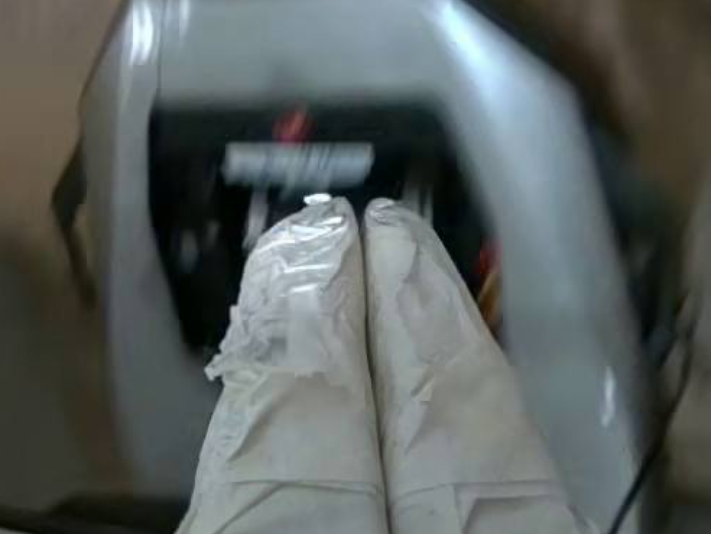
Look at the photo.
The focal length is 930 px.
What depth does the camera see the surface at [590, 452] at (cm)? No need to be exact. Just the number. 78
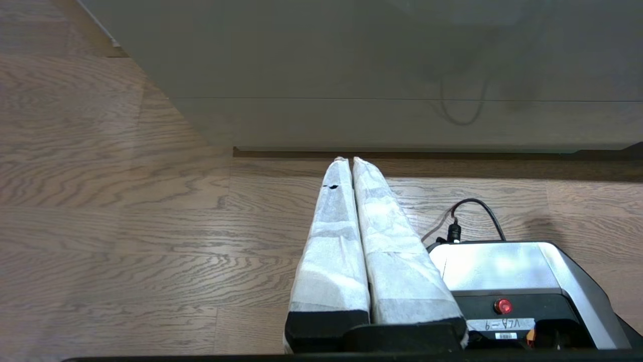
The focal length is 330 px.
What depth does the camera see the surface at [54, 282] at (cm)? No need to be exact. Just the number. 88
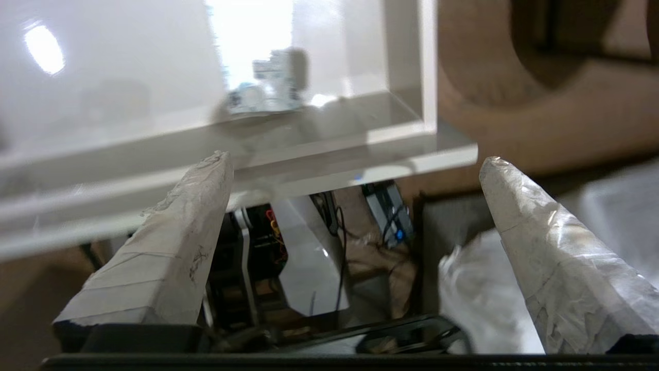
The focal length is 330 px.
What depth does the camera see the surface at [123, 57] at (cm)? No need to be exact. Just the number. 44
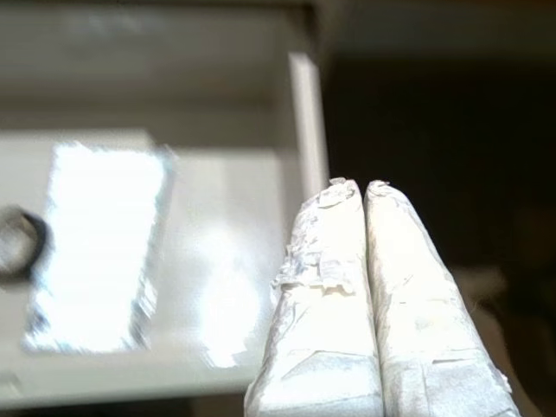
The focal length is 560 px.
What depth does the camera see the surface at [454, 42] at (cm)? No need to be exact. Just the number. 59
